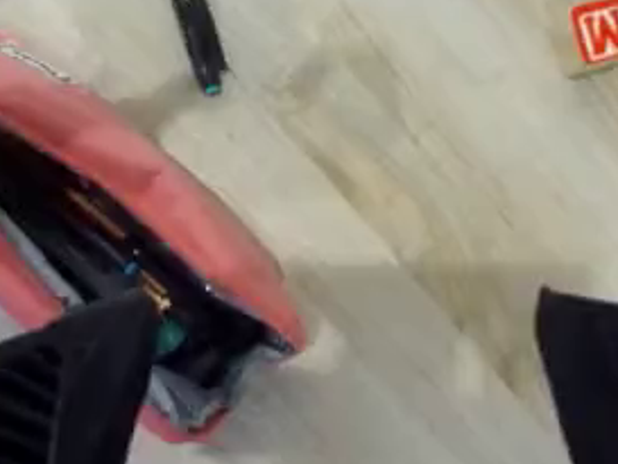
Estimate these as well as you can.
| the spot at (71, 50) camera range | 41.7 centimeters. |
| the spot at (272, 64) distance from the spot at (474, 365) | 18.5 centimeters. |
| estimated 3D distance, the spot at (109, 220) to the spot at (247, 1) | 13.3 centimeters. |
| distance camera to the spot at (247, 1) | 42.2 centimeters. |
| dist the spot at (71, 50) to the spot at (227, 356) | 17.1 centimeters. |
| depth to the spot at (474, 365) | 42.4 centimeters. |
